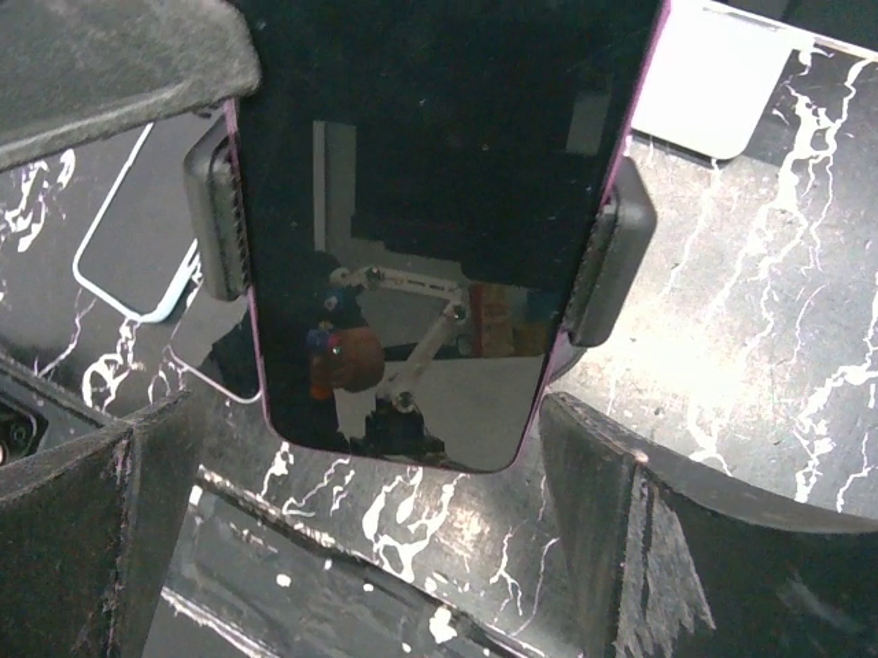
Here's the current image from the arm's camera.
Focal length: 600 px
<question>Which way, and how far, should the hand shift sideways to be centered on the phone located at (139, 246)? Tell me briefly.</question>
<answer>Probably 15.5 cm to the left.</answer>
<question>Would the phone located at (139, 246) remain out ahead of the end effector after it moves 10 cm forward? Reply YES or NO.</question>
<answer>YES</answer>
